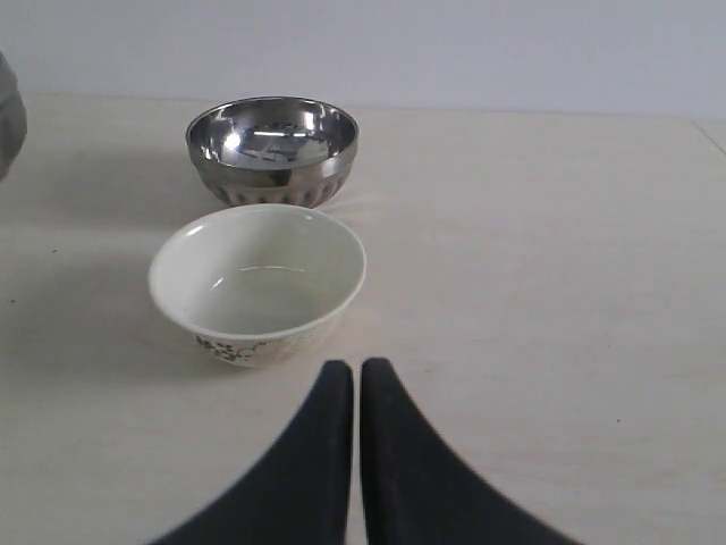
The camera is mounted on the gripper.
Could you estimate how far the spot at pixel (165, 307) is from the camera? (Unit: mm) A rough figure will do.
307

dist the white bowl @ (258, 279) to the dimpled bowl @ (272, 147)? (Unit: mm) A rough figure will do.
149

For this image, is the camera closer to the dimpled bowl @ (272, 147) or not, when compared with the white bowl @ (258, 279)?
nope

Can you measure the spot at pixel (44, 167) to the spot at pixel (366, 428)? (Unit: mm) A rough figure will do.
537

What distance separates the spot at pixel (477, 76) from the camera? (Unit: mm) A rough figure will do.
642

